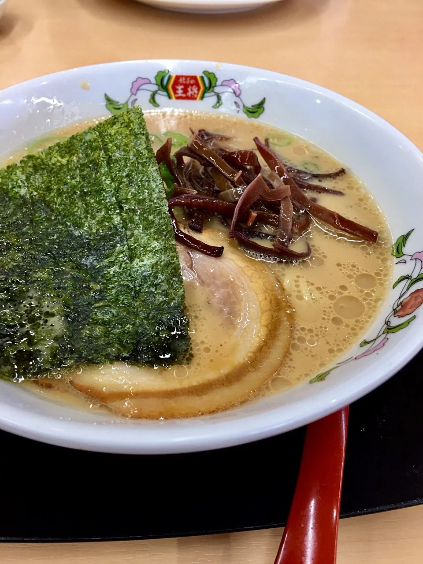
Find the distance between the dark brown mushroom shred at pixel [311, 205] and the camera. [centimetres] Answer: Depth: 21.8 cm.
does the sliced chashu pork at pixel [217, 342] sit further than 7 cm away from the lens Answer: Yes
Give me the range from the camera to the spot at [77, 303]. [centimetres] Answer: Maybe 16.8 cm.
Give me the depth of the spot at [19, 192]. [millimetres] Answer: It's about 186 mm away.
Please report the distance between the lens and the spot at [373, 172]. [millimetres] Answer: About 223 mm.
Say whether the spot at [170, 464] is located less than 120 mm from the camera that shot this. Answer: No
